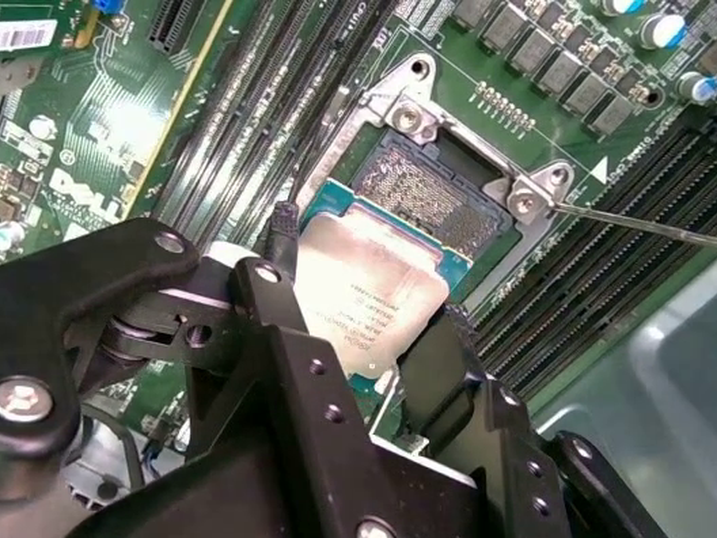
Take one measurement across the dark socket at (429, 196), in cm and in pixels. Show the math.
Real size ≈ 5.1 cm
Endpoints: (367, 157), (497, 238)
Size in the image = √((497 − 367)² + (238 − 157)²) = 153 px
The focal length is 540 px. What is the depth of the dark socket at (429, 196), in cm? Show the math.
Depth = focal length × real size ÷ size in the image = 540 × 5.1 ÷ 153 = 18.0 cm
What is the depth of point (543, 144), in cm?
16.7
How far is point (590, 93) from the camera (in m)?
0.153
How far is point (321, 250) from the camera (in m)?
0.138
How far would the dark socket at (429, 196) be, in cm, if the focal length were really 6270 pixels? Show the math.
Depth = focal length × real size ÷ size in the image = 6270 × 5.1 ÷ 153 = 209.0 cm
